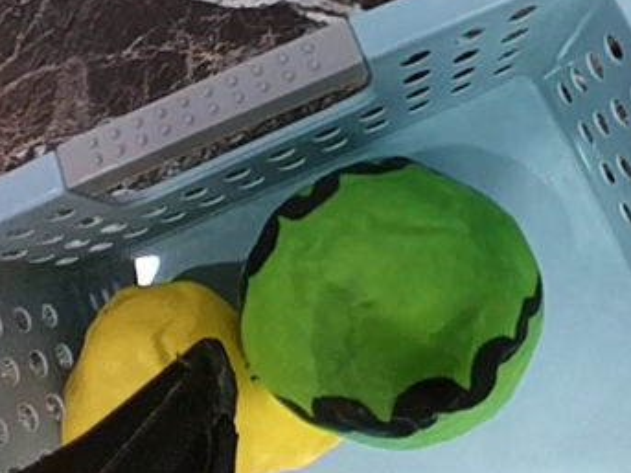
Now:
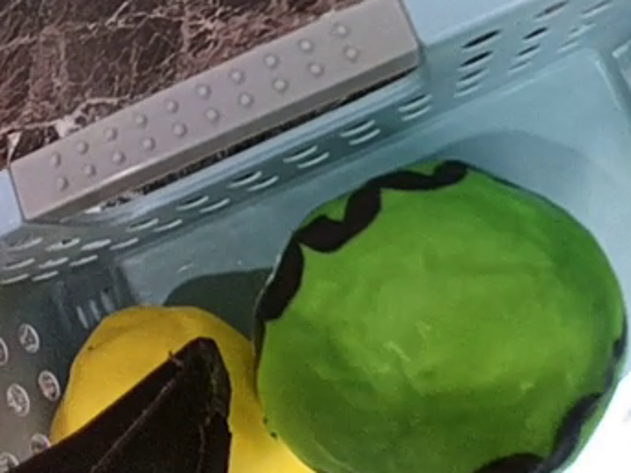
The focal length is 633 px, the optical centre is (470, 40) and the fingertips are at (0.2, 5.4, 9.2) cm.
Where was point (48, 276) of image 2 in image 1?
[69, 262]
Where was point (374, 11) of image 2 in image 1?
[332, 34]
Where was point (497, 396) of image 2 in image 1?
[423, 327]
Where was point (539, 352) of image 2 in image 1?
[456, 294]
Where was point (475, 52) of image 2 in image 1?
[414, 70]
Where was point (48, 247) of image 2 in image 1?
[77, 225]
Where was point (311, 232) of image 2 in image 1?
[286, 206]
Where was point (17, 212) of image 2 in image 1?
[60, 182]
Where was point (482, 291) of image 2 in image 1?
[412, 245]
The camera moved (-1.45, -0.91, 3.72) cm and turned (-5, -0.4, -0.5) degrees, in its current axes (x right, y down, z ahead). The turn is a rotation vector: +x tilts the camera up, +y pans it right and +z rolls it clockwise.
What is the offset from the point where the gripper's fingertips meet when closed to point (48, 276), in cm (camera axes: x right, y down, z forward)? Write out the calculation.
In image 1: (69, 262)
Lens distortion: large, but it has little effect on this depth
Without the rotation = (69, 262) rotated by (5, 0.4, 0.5) degrees = (84, 198)
Parallax in y = 198 - 276 = -78 px
Pixels from centre = 198 - 40 = 158 px
Depth = (focal length * move down - pixels from centre * move ahead) / parallax = (633 * (-0.91) - 158 * 3.72) / (-78) = (-576.03 - 587.76) / (-78) = -1163.79 / (-78) = 14.9 cm
Right of the camera ≈ -12.5 cm
Down from the camera ≈ 7.0 cm
Offset = (right, down, depth) - fingertips = (-12.5, 7.0, 14.9) - (0.2, 5.4, 9.2) = (-12.7, 1.6, 5.7) cm
Between the fingers? no
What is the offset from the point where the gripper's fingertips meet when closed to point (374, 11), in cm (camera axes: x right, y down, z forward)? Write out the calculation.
In image 1: (332, 34)
Lens distortion: small
Without the rotation = (332, 34) rotated by (5, 0.4, 0.5) degrees = (336, -23)
Parallax in x = 336 - 374 = -38 px
Pixels from centre = 336 - 470 = -134 px
Depth = (focal length * move right - pixels from centre * move ahead) / parallax = (633 * (-1.45) - (-134) * 3.72) / (-38) = (-917.85 - (-498.48)) / (-38) = -419.37 / (-38) = 11.0 cm
Right of the camera = (x - centre x) * depth / focal length = (374 - 470) * 11.0 / 633 = -1.7 cm
Down from the camera = (y - centre y) * depth / focal length = (11 - 40) * 11.0 / 633 = -0.5 cm
Offset = (right, down, depth) - fingertips = (-1.7, -0.5, 11.0) - (0.2, 5.4, 9.2) = (-1.9, -5.9, 1.8) cm
Between the fingers? no
